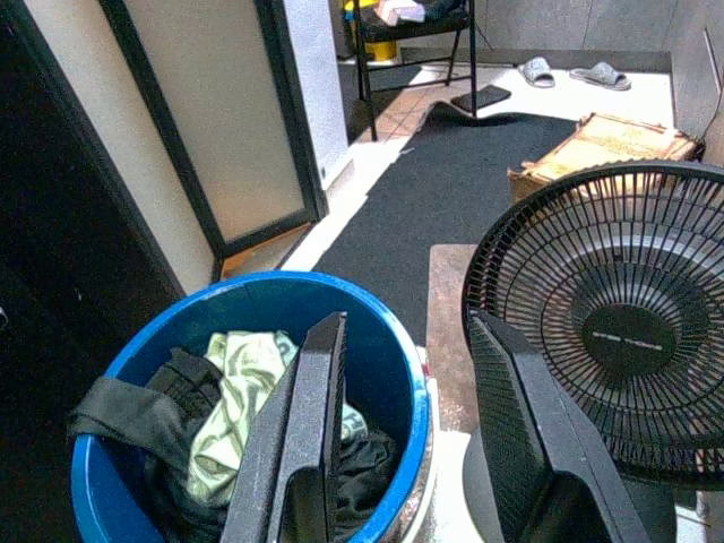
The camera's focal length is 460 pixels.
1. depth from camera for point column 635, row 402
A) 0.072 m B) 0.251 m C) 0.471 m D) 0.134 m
C
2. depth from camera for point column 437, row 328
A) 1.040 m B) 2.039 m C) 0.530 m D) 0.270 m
A
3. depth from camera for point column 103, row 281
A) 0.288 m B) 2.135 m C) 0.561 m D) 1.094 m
C
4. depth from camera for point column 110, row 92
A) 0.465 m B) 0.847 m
B
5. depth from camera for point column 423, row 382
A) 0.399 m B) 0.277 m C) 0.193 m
A
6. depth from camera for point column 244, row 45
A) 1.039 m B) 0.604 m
A
